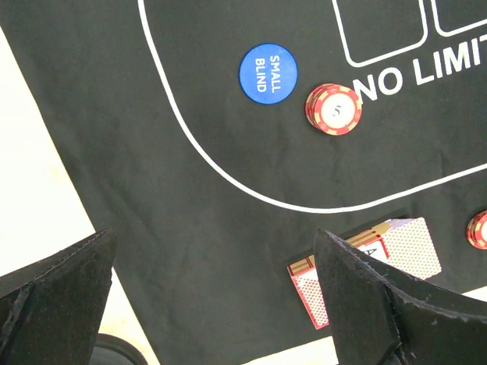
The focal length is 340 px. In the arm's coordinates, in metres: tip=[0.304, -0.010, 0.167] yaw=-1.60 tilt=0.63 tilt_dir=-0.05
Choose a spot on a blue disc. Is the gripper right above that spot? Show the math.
Blue disc: at (268, 70)
Going straight down, the gripper lands at: (219, 170)
Offset right in the image ~ 0.040 m
Offset up in the image ~ 0.085 m
Image right, in the arm's axes = (cos(yaw), sin(yaw)) = (cos(-1.60), sin(-1.60)) = (-0.029, -1.000)
Image up, in the arm's axes = (-sin(yaw), cos(yaw)) = (1.000, -0.029)
Move = offset right * image right + offset up * image up = 0.040 * (-0.029, -1.000) + 0.085 * (1.000, -0.029) = (0.084, -0.042) m
Goal = tip + move = (0.304, -0.010) + (0.084, -0.042) = (0.388, -0.052) m
Length of the move = sqrt(0.084**2 + (-0.042)**2) = 0.094 m
Lined up (within 0.02 m)? 0.094 >= 0.02, so no
